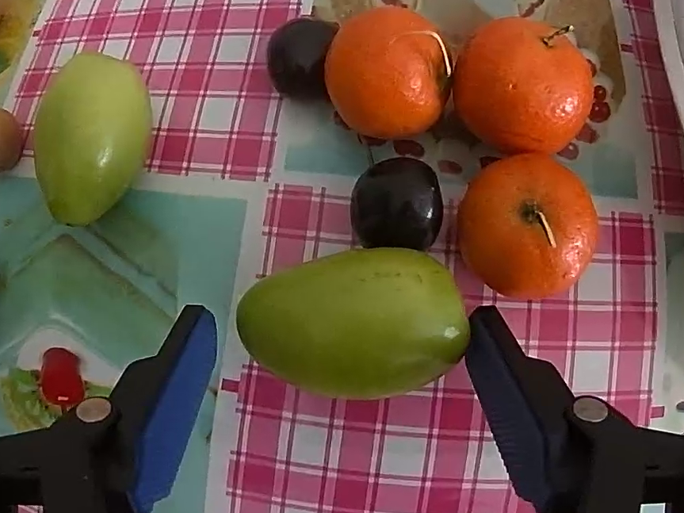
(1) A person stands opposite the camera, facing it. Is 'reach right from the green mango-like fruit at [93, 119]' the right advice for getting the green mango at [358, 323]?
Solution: No
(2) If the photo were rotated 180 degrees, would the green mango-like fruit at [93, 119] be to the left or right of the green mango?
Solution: Right
